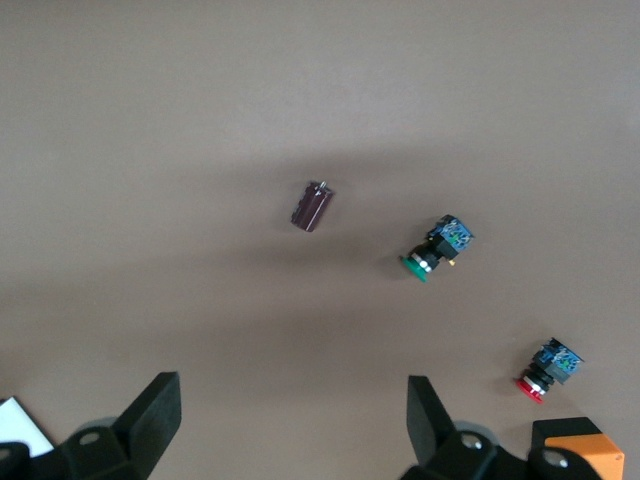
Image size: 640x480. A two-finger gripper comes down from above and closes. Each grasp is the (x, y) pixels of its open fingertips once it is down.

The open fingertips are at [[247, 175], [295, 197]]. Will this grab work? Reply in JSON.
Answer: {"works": false, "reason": "misses"}

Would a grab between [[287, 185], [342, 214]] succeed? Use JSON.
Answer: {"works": true}

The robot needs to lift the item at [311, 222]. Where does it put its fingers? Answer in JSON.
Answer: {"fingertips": [[293, 193], [333, 214]]}

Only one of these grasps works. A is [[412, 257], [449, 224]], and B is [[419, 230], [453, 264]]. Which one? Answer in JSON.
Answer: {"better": "B", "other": "too_narrow"}

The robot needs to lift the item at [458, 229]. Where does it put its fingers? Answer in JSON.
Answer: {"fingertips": [[409, 227], [461, 270]]}

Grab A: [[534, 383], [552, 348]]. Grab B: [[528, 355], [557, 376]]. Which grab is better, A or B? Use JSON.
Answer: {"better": "B", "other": "too_narrow"}

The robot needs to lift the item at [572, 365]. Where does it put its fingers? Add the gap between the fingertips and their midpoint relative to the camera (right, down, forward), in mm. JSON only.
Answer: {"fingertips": [[520, 391], [562, 337]], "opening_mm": 90, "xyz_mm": [281, 159, 494]}

